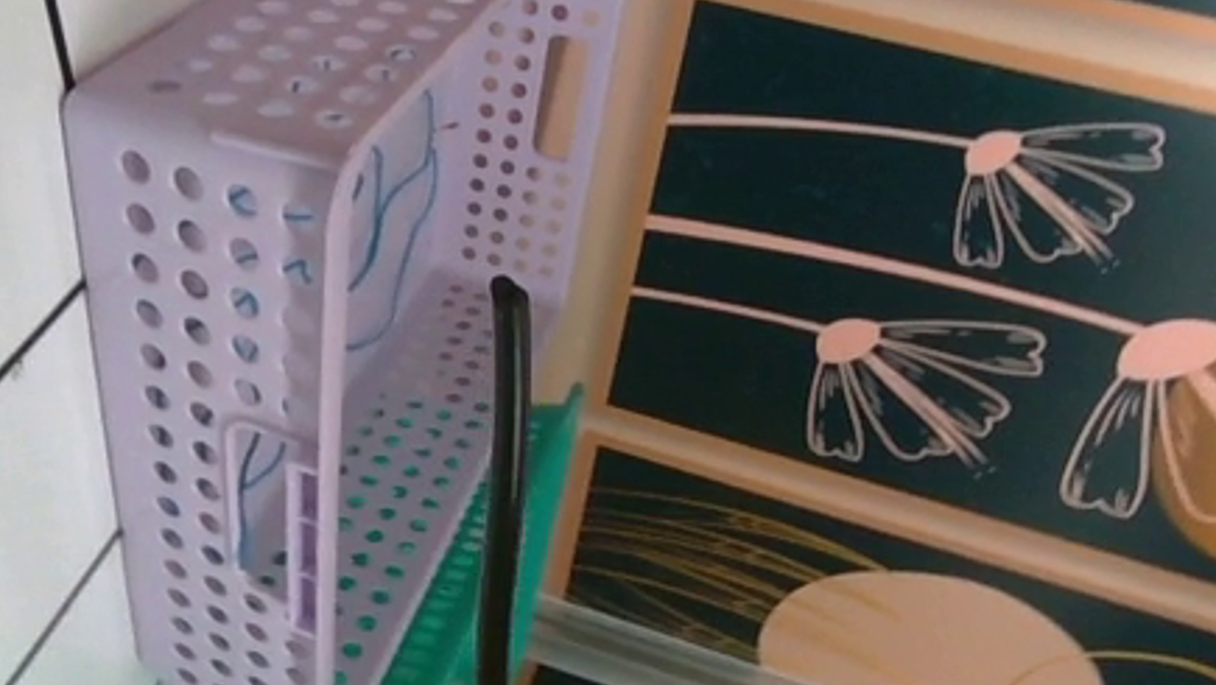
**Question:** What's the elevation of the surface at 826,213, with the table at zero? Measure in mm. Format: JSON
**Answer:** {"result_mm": 207}

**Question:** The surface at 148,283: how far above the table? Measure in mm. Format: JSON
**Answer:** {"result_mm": 24}

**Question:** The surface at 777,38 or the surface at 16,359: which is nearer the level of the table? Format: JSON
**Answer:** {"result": "surface at 16,359"}

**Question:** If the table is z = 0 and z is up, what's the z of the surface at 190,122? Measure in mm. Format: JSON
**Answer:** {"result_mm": 38}

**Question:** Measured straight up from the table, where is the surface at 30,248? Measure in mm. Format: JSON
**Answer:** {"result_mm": 0}

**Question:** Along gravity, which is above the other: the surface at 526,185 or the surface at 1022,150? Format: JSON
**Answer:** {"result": "surface at 1022,150"}

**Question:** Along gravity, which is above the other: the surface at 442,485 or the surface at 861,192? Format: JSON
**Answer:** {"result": "surface at 861,192"}

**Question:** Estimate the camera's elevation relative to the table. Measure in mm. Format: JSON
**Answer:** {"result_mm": 167}

